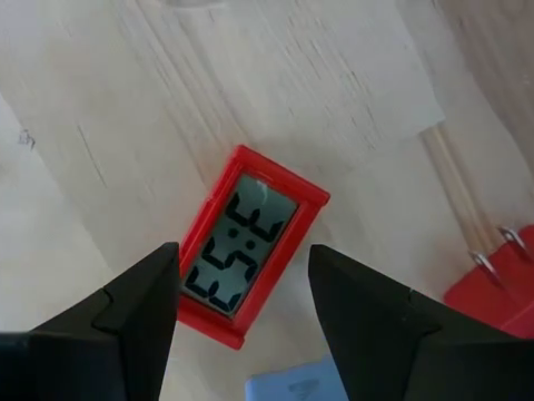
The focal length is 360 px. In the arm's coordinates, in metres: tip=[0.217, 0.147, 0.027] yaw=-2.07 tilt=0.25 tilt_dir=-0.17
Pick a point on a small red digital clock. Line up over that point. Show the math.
Small red digital clock: pixel (250, 245)
Where the gripper would land: (250, 250)
Error right in the image ≈ 0.000 m
Error up in the image ≈ 0.002 m
Image right, in the arm's axes = (cos(yaw), sin(yaw)) = (cos(-2.07), sin(-2.07)) = (-0.479, -0.878)
Image up, in the arm's axes = (-sin(yaw), cos(yaw)) = (0.878, -0.479)
Move = error right × image right + error up × image up = 0.000 × (-0.479, -0.878) + 0.002 × (0.878, -0.479) = (0.002, -0.001) m
New position = tip + move = (0.217, 0.147) + (0.002, -0.001) = (0.219, 0.146) m
Length of the move = √(0.002² + (-0.001)²) = 0.002 m
Lined up before moving (within 0.02 m)? 0.002 < 0.02, so yes
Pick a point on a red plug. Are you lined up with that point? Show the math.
Red plug: pixel (516, 291)
Where the gripper would land: (250, 250)
Error right in the image ≈ 0.092 m
Error up in the image ≈ -0.012 m
Image right, in the arm's axes = (cos(yaw), sin(yaw)) = (cos(-2.07), sin(-2.07)) = (-0.479, -0.878)
Image up, in the arm's axes = (-sin(yaw), cos(yaw)) = (0.878, -0.479)
Move = error right × image right + error up × image up = 0.092 × (-0.479, -0.878) + (-0.012) × (0.878, -0.479) = (-0.055, -0.075) m
New position = tip + move = (0.217, 0.147) + (-0.055, -0.075) = (0.162, 0.072) m
Length of the move = √((-0.055)² + (-0.075)²) = 0.093 m
Lined up (within 0.02 m)? 0.093 ≥ 0.02, so no
